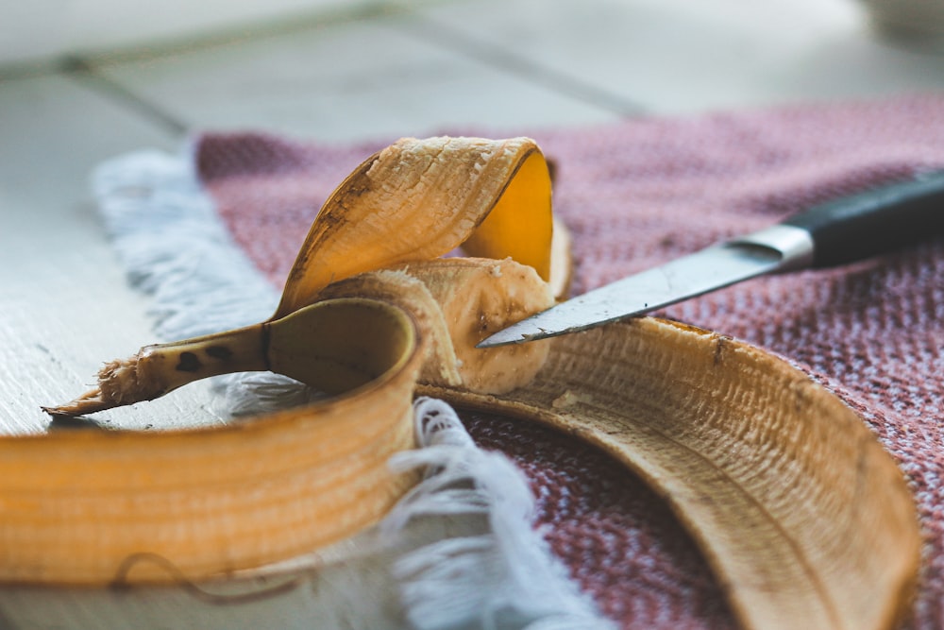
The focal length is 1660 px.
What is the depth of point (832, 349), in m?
0.370
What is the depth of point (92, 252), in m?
0.428
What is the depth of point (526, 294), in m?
0.332
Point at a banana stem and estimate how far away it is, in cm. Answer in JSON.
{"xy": [171, 369], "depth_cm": 31.6}
